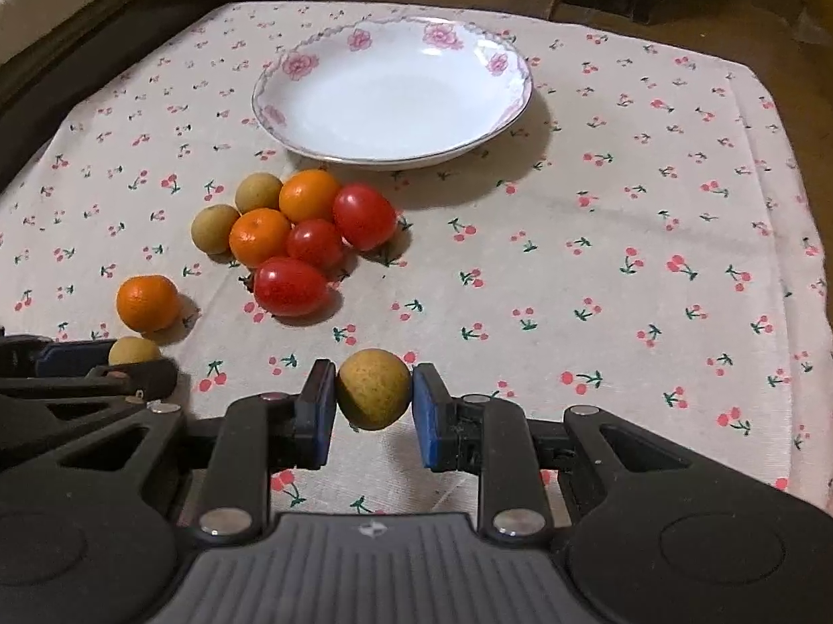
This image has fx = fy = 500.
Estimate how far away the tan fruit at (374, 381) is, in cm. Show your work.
Real size ~ 2.4 cm
Opposite edges: (374, 348), (374, 431)
Size in pixels = 431 - 348 = 83 px
Distance = focal length * real size / size in pixels = 500 * 2.4 / 83 = 14.5 cm
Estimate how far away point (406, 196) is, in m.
0.30
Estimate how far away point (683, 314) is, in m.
0.22
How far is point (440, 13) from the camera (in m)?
0.44
